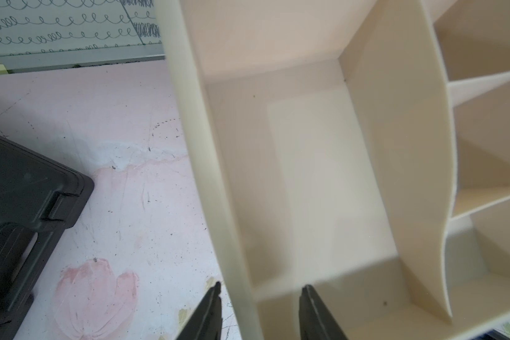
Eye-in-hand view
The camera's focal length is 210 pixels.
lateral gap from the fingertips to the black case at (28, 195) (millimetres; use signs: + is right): -269
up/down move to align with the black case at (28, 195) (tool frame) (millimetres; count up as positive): -35
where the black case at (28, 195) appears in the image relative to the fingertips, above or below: above
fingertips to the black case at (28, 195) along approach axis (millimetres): 146
